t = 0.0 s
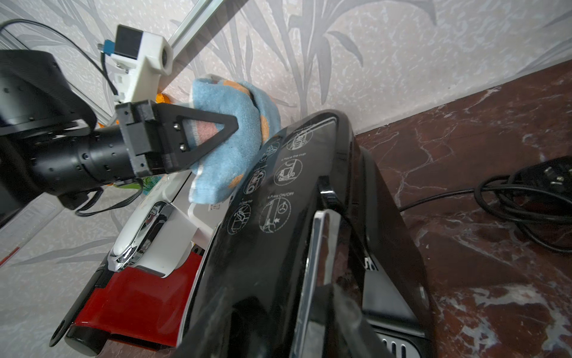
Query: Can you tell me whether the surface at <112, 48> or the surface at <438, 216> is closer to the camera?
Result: surface at <112, 48>
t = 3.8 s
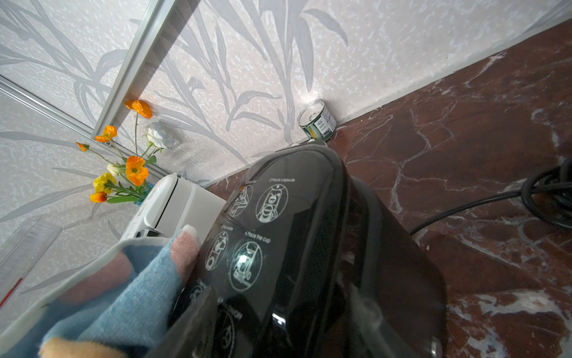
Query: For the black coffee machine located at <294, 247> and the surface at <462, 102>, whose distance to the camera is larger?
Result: surface at <462, 102>
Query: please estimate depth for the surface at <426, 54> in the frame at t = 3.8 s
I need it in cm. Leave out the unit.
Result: 37.2
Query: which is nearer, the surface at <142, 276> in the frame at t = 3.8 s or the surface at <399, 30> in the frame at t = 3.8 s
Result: surface at <142, 276> in the frame at t = 3.8 s
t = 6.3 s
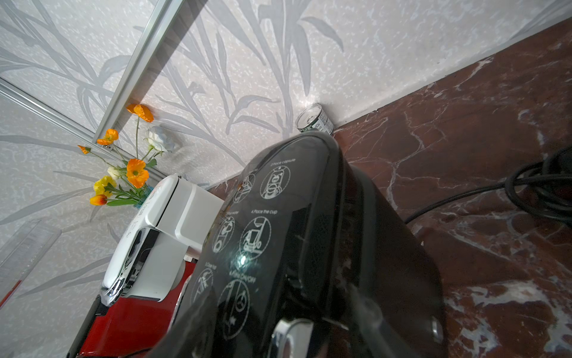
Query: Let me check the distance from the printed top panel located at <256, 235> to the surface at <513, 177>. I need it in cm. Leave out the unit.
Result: 30.2
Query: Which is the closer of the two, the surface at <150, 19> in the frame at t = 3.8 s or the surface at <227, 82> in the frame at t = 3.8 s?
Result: surface at <150, 19> in the frame at t = 3.8 s
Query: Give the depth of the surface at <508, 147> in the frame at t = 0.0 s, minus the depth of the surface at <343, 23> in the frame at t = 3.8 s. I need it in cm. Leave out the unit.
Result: -7.0
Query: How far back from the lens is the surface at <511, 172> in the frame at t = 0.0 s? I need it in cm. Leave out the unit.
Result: 27.1
